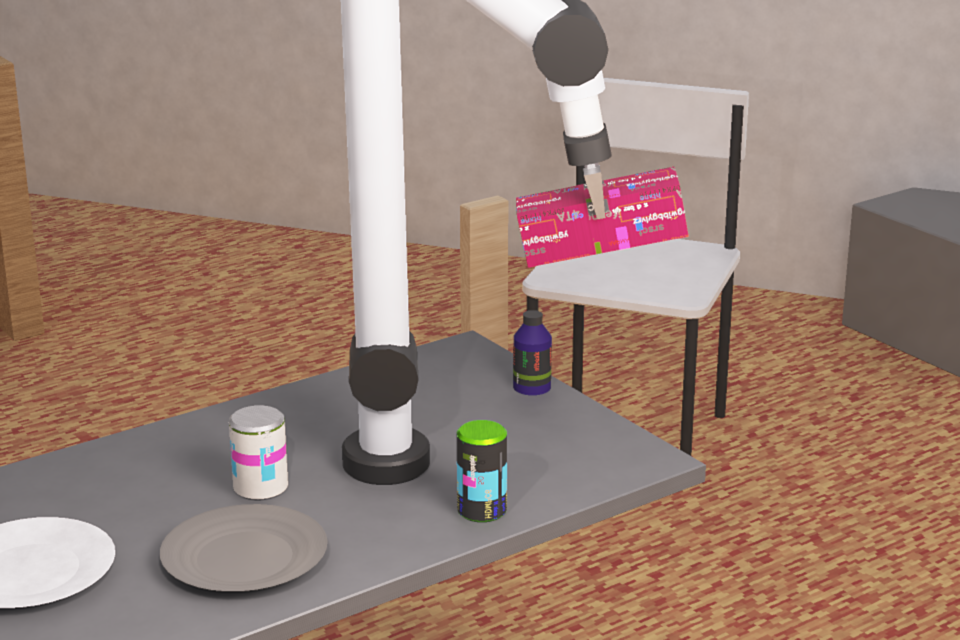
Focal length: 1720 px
the surface at column 11, row 566 further from lens than the bottle located at column 532, row 356
Answer: no
the can located at column 258, row 452 further from lens than the surface at column 788, row 366
Answer: no
the plate located at column 243, row 547 further from lens than the surface at column 525, row 415
Answer: no
the surface at column 310, row 537 further from lens than the surface at column 539, row 376
Answer: no
What's the camera's distance to the surface at column 366, row 289 (metres)?
Answer: 2.26
What distance is the surface at column 641, row 175 from the camera at (metres)?
Answer: 2.27
